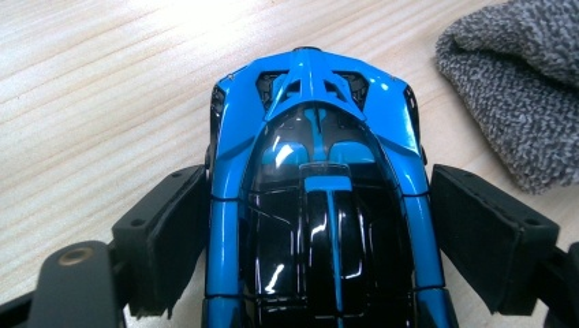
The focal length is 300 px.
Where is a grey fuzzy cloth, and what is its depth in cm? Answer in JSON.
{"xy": [522, 30], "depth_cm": 9.7}
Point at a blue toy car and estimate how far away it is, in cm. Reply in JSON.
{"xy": [324, 256], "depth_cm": 7.2}
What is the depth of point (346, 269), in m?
0.07
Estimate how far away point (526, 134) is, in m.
0.10
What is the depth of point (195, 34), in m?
0.14
